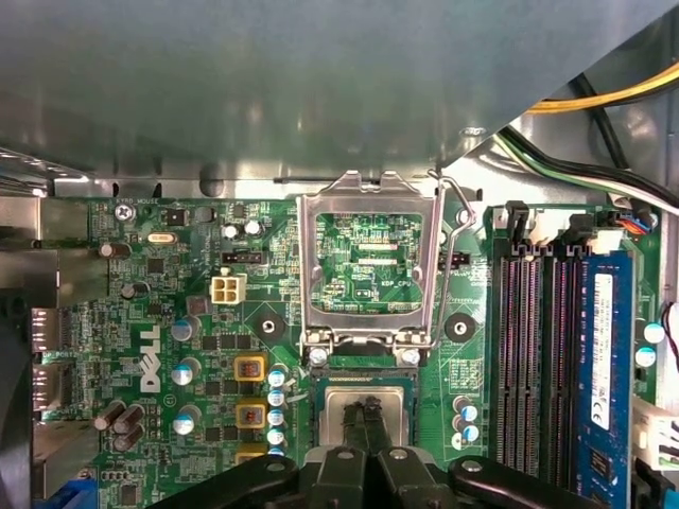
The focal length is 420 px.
1. i need the depth for the cpu at column 334, row 417
15.9cm
2. Tell me the distance from the viewpoint to the blue-labelled memory stick at column 607, row 351.
14.3cm
3. point column 633, row 160 vs point column 46, row 109, which is further away
point column 633, row 160
4. Which one is closer to the lens, point column 334, row 152 or point column 580, row 444, in this image?
point column 334, row 152
